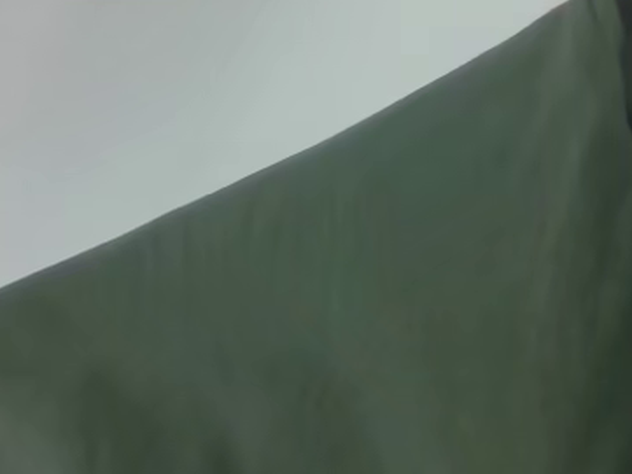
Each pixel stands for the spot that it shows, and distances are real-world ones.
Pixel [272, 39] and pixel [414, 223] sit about 9 in from each other.
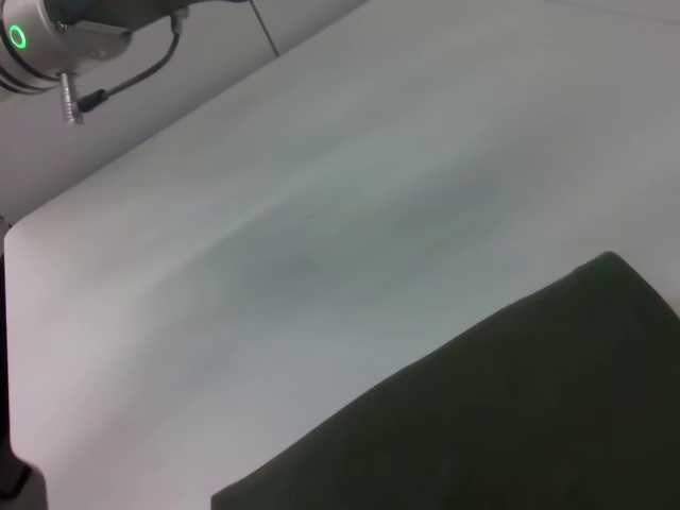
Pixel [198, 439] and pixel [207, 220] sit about 10 in from each other.
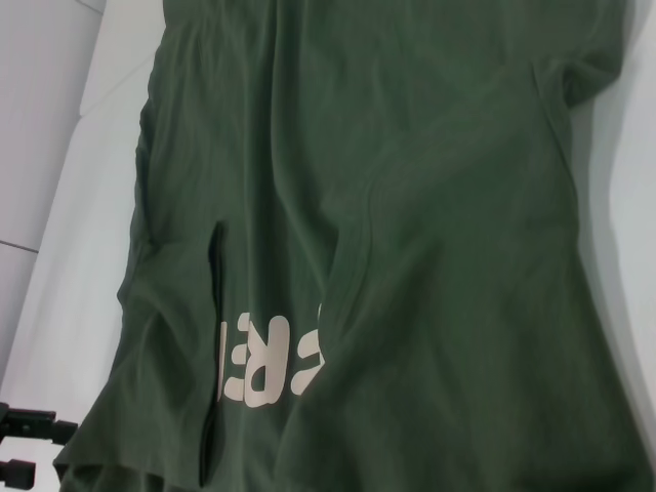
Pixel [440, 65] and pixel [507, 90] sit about 2 in from each other.
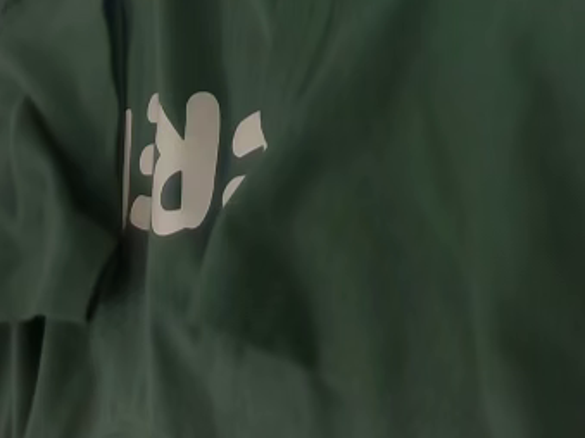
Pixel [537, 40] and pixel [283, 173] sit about 3 in from each other.
